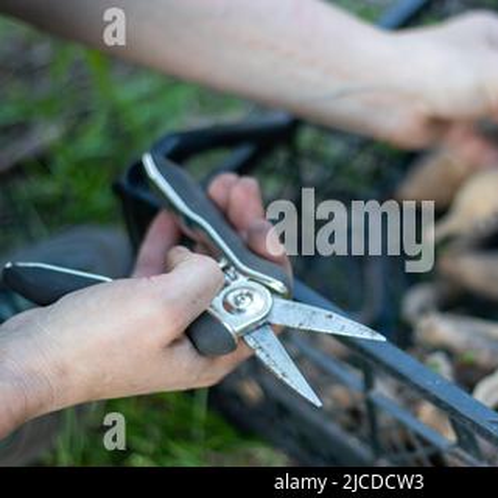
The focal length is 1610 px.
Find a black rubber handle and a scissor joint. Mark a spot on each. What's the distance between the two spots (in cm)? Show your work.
Black rubber handle: at (207, 217), depth ≈ 88.7 cm
Scissor joint: at (241, 305), depth ≈ 83.9 cm
Offset across the image ≈ 5.2 cm
Depth offset = 88.7 - 83.9 = 4.8 cm
Distance = √(offset across the image² + depth offset²) = √(5.2² + 4.8²) = 7.1 cm
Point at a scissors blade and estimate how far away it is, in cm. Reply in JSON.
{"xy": [318, 319], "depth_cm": 84.0}
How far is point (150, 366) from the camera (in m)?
0.812
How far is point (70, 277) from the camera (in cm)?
84.5
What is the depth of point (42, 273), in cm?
84.8
